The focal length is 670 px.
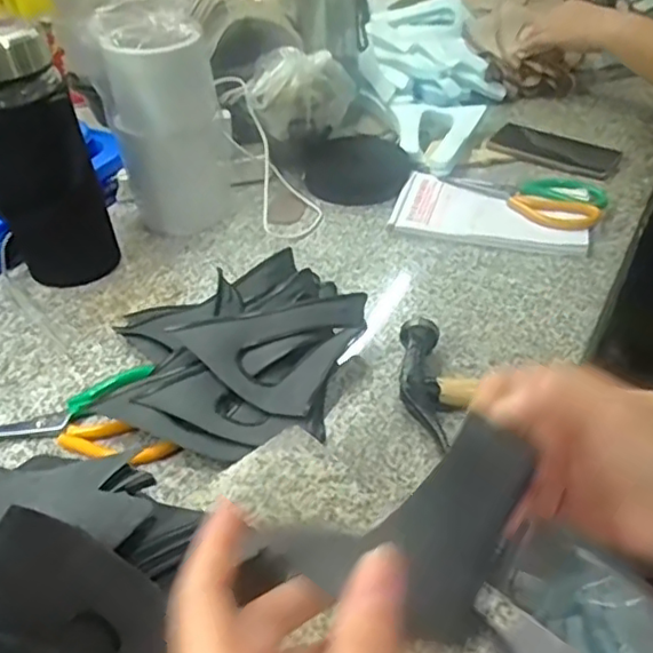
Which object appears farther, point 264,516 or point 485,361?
point 485,361

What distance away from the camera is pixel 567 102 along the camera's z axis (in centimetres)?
100.6

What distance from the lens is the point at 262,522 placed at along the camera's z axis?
1.353 ft

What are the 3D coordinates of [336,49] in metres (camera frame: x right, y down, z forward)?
(0.017, -0.394, 0.988)

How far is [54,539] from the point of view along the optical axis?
304 millimetres

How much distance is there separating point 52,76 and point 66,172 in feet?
0.273

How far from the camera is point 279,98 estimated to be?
0.809 m

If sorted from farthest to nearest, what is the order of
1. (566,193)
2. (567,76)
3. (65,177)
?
(567,76) > (566,193) > (65,177)

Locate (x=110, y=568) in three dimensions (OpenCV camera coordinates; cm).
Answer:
(-10.4, 11.7, 32.1)

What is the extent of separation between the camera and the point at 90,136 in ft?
2.879

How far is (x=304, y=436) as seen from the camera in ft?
1.524

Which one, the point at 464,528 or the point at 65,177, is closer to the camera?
the point at 464,528

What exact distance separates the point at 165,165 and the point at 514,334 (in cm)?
41.3

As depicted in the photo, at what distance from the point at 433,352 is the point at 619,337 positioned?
1090mm

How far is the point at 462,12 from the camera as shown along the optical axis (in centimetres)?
122.6

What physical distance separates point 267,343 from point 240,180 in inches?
13.45

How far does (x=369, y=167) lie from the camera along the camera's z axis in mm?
848

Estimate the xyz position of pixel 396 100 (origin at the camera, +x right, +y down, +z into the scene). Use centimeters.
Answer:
(10.1, -31.9, 96.6)

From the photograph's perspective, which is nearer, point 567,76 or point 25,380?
point 25,380

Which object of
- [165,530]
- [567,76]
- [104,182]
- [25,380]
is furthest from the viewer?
[567,76]

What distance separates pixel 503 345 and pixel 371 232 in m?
0.229

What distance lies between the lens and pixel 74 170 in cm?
66.6

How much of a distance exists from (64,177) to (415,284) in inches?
13.85
